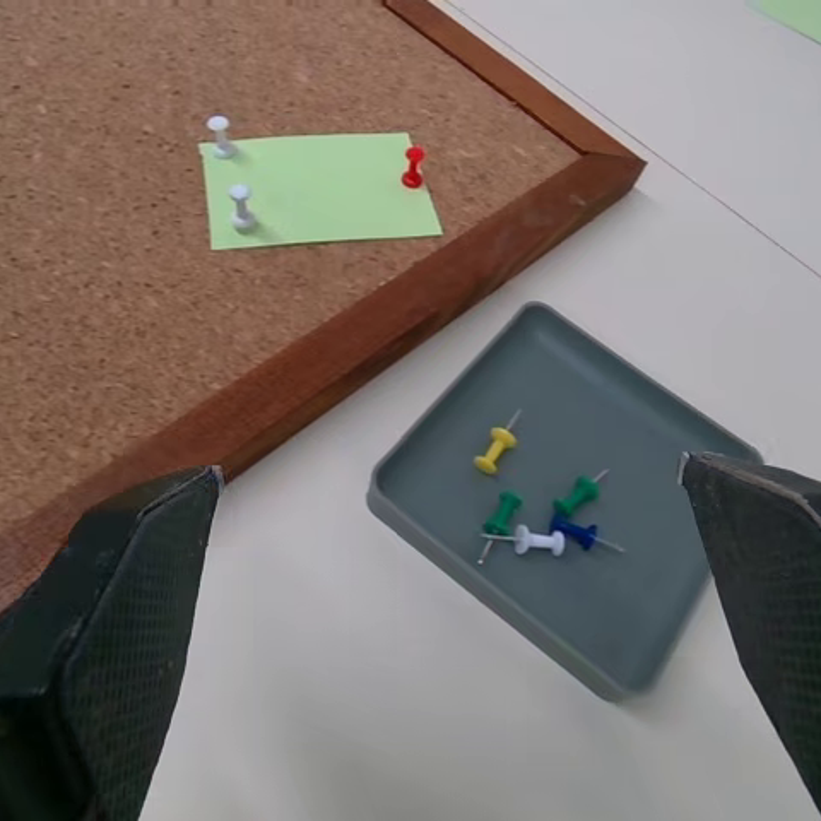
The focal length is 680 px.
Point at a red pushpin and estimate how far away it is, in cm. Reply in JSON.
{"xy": [409, 178], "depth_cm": 23.8}
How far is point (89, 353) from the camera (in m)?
0.18
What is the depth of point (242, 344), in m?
0.20
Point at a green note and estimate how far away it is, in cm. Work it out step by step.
Position in the image: (322, 189)
Opposite edges: (207, 196), (401, 183)
Size in pixels = sqrt((401 - 207)^2 + (196 - 183)^2) = 194 px
Real size ≈ 6.7 cm
Distance = focal length * real size / size in pixels = 680 * 6.7 / 194 = 23.5 cm
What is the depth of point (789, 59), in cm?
35.5
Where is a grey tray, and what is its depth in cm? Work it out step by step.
Position in the image: (608, 611)
Opposite edges: (448, 389), (700, 591)
Size in pixels = sqrt((700 - 448)^2 + (591 - 389)^2) = 323 px
Real size ≈ 9.4 cm
Distance = focal length * real size / size in pixels = 680 * 9.4 / 323 = 19.8 cm
